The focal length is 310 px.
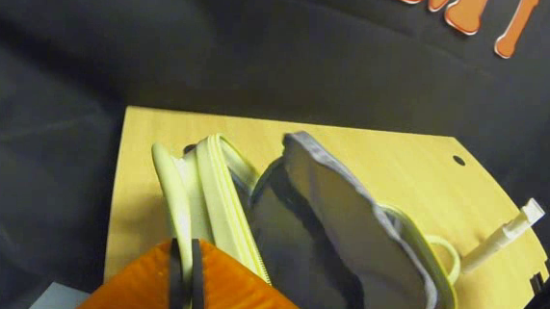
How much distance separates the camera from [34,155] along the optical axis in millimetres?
376

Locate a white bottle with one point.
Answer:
(500,234)

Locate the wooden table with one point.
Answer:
[398,161]

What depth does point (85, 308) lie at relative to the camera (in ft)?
0.242

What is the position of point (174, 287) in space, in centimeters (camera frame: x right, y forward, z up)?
(-3.2, 9.8, -5.6)

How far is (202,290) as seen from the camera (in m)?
0.101

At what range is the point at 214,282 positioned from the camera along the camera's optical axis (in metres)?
0.108

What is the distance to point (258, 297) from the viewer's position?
100mm

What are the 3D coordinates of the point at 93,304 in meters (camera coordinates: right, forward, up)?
(-0.053, 0.077, -0.059)

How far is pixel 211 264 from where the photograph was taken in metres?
0.121

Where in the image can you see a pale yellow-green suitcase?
(339, 248)

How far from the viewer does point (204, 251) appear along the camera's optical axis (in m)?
0.131

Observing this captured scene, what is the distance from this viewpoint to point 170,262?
0.116m
